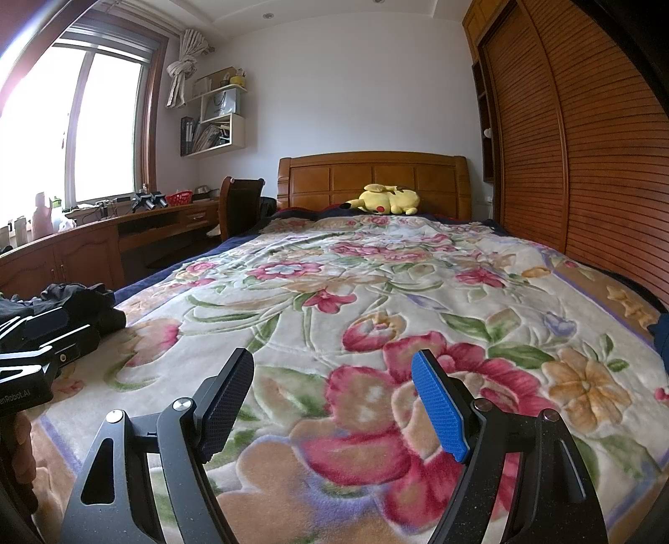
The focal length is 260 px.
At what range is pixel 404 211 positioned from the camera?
150.3 cm

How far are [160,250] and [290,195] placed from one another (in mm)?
1006

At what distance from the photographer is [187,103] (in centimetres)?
158.1

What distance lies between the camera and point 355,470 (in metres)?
0.173

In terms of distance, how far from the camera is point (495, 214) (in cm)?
131.5

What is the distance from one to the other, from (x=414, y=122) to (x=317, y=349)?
75.03 inches

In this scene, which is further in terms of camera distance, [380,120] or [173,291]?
[380,120]

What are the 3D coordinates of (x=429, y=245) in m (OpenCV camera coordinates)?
(0.394, -0.165, 0.983)

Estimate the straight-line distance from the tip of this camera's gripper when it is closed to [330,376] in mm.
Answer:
184

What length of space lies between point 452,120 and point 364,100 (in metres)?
0.689

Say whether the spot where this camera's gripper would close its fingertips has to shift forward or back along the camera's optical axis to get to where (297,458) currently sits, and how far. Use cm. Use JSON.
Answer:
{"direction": "forward", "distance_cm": 6.0}

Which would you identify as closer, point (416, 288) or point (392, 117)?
point (416, 288)

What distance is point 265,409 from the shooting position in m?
0.247

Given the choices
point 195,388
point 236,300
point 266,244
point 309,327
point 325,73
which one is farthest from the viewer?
point 325,73

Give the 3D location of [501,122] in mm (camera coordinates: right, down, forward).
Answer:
(1030, -992, 1077)

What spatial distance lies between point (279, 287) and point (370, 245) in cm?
54.2

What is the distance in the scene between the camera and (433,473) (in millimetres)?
158

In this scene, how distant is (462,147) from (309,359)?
196.4cm

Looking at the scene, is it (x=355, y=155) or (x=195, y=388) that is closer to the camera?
(x=195, y=388)

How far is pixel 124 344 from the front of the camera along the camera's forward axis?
337 mm

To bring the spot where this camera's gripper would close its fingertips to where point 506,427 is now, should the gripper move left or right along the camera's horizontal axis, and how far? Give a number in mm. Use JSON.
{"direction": "right", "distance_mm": 50}

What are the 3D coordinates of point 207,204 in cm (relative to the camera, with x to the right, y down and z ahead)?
(-90.2, -59.1, 165.9)

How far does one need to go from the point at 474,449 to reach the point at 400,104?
83.26 inches

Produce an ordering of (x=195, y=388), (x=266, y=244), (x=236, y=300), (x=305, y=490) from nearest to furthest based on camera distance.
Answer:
(x=305, y=490)
(x=195, y=388)
(x=236, y=300)
(x=266, y=244)

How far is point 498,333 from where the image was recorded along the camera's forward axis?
337 millimetres

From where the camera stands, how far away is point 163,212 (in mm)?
1248

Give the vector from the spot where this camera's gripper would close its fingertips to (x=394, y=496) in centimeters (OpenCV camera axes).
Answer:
(4.6, 12.4, 1.5)
